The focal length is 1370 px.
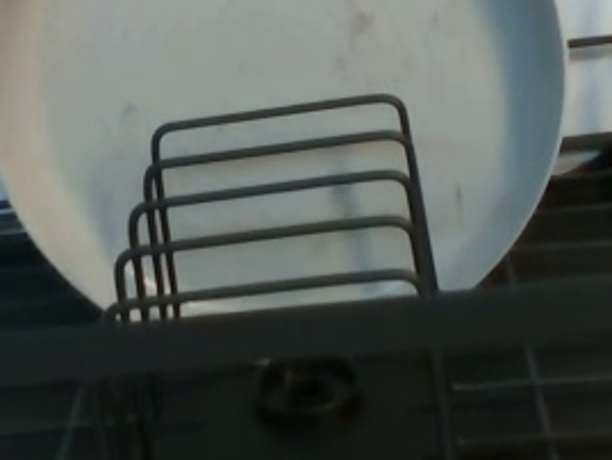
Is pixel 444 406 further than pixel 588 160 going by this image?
No

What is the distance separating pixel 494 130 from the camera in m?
0.424

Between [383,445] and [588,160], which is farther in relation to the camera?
[588,160]

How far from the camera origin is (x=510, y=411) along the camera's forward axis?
406 mm

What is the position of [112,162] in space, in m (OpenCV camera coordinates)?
(-0.060, -0.021, 0.427)

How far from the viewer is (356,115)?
0.426m

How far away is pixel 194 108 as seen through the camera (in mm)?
427

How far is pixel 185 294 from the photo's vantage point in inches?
16.42

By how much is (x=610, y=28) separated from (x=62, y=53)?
22.1 cm

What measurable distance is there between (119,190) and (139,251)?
1.01 inches

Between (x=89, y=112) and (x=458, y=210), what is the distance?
117 mm

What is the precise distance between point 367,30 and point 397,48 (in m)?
0.010

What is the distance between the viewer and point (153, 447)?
0.406m

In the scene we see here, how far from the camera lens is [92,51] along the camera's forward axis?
41.8 cm

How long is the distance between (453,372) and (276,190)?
0.078 m

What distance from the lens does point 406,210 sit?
43.0 cm

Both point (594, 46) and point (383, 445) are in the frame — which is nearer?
point (383, 445)

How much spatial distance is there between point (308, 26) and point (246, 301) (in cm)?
8.5

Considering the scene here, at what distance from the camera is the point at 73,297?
500mm

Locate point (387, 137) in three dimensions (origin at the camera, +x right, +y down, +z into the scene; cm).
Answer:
(2.4, -2.7, 42.1)

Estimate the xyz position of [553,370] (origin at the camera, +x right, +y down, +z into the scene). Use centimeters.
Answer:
(7.5, 4.3, 42.2)
